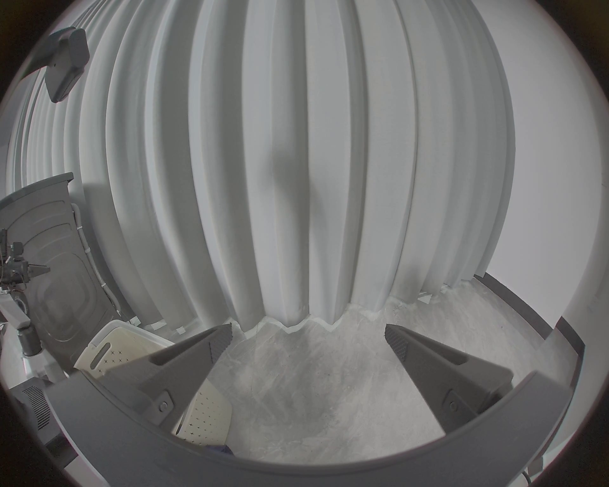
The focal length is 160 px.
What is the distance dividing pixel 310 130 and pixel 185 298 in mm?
886

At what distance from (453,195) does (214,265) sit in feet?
3.566

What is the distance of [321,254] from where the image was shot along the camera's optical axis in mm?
613

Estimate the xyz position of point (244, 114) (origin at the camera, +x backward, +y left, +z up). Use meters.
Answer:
(-0.420, 0.190, 0.402)

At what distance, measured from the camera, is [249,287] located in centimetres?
64.0

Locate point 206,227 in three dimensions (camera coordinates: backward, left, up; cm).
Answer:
(-51.7, 33.8, 5.4)

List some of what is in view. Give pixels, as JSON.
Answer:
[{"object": "basket", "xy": [120, 356]}]

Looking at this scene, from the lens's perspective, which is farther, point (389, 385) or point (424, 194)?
point (424, 194)

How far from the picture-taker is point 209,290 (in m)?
0.621

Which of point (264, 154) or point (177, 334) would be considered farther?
point (177, 334)

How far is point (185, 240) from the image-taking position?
502mm

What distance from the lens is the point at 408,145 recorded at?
44.7cm

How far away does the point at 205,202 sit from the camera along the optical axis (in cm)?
45.9

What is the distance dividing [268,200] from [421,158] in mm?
613

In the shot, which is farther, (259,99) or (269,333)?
(269,333)

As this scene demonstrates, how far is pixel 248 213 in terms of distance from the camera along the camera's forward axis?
556 millimetres

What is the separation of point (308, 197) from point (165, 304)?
788 millimetres

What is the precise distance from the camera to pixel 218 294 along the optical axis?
26.21 inches
